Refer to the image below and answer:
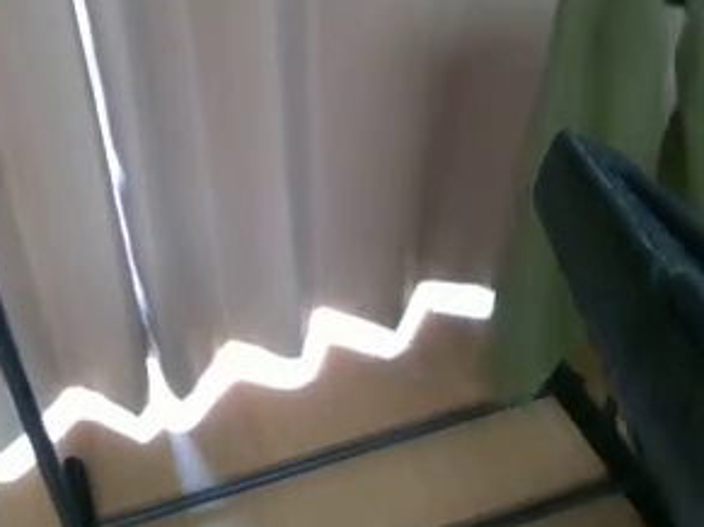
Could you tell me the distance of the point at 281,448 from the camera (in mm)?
1096

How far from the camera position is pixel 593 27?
506mm

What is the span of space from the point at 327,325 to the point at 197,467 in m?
0.26

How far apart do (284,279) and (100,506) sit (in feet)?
1.27

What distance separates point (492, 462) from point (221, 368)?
1.256 ft

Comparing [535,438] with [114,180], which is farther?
[535,438]

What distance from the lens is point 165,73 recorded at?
746 mm

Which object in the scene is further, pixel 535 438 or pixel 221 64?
pixel 535 438

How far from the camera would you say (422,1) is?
32.86 inches

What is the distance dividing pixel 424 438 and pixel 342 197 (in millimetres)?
374

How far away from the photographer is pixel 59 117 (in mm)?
719

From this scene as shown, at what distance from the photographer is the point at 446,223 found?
1.10 m

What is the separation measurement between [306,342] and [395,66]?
1.333 feet

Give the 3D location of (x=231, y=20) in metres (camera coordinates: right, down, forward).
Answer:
(-0.117, -0.236, 0.742)

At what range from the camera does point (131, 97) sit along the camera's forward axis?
29.39 inches

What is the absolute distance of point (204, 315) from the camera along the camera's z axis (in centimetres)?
101.0

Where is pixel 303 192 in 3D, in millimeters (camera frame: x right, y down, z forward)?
(-59, -85, 931)

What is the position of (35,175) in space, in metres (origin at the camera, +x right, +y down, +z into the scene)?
(-0.320, -0.088, 0.751)

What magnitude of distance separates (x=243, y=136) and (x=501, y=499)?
0.60 meters

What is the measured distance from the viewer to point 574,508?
3.627 feet

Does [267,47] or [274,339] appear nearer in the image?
[267,47]
